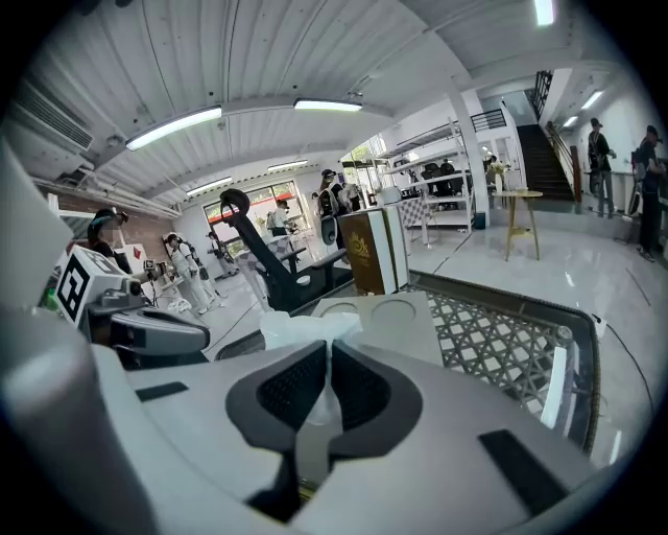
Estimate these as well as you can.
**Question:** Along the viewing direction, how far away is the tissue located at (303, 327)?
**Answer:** 0.4 ft

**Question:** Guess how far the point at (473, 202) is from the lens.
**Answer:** 7.3 ft

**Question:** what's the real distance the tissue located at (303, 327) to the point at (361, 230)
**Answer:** 0.9 ft

